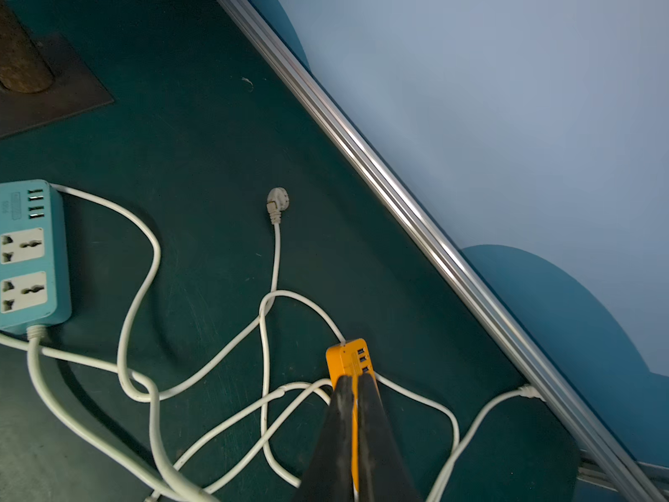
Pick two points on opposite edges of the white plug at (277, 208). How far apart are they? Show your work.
Actual span ≈ 5.5 cm
Edge pixels: (277, 187), (277, 223)
Apparent span = 223 - 187 = 36 px
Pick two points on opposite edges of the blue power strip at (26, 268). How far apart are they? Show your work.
Actual span ≈ 16.2 cm
Edge pixels: (20, 181), (31, 325)
Apparent span = sqrt((31 - 20)^2 + (325 - 181)^2) = 144 px
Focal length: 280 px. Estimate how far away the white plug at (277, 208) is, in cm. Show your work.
Distance from the camera = focal length * actual span / apparent span = 280 * 5.5 / 36 = 42.8 cm
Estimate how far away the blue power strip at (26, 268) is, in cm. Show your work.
Distance from the camera = focal length * actual span / apparent span = 280 * 16.2 / 144 = 31.5 cm
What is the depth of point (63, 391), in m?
0.302
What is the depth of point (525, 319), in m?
0.451
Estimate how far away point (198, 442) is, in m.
0.318
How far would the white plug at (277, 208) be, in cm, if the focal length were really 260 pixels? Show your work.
Distance from the camera = focal length * actual span / apparent span = 260 * 5.5 / 36 = 39.7 cm
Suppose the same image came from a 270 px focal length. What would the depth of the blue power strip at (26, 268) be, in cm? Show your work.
Distance from the camera = focal length * actual span / apparent span = 270 * 16.2 / 144 = 30.4 cm
